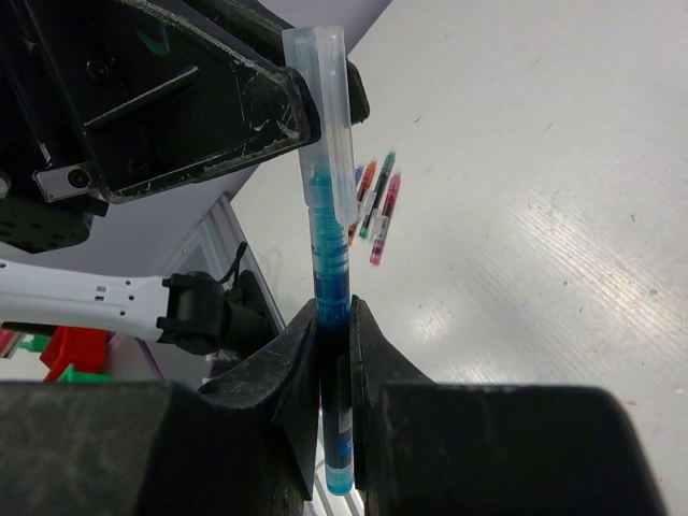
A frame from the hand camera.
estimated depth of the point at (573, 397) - 1.4 inches
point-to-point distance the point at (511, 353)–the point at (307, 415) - 12.7 inches
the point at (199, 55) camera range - 3.9 inches
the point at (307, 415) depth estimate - 3.8 inches
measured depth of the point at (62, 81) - 4.7 inches
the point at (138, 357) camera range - 30.4 inches
